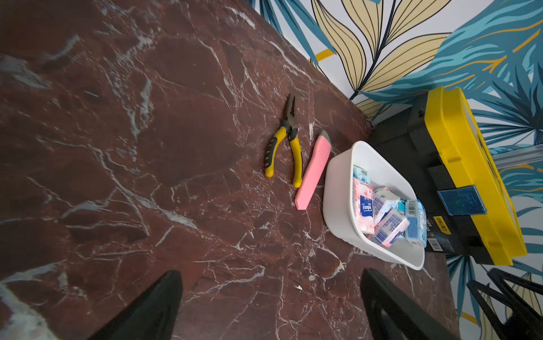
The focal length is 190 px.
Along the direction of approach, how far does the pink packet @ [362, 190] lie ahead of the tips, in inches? 7.6 in
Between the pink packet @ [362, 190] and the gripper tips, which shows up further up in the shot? the pink packet @ [362, 190]
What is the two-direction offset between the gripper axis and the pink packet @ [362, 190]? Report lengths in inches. right: 5.8 in / down: 3.0 in
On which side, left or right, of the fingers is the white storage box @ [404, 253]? right
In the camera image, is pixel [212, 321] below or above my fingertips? below
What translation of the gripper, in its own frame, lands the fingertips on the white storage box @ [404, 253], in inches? right: 9.5 in / down: 7.6 in / forward: 7.1 in
